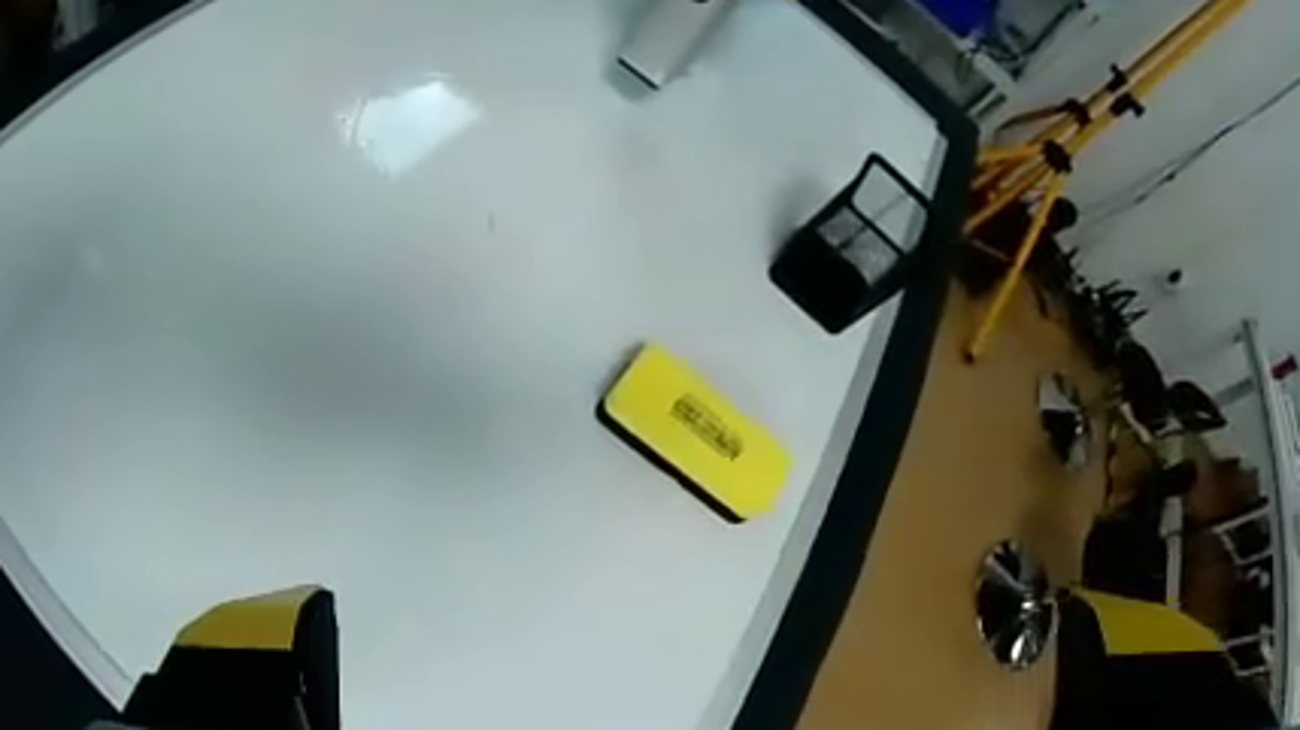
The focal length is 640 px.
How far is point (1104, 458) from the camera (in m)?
2.086
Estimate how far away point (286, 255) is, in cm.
29.8
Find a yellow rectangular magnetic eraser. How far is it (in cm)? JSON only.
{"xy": [659, 404], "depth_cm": 34.4}
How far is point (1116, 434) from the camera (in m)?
2.223
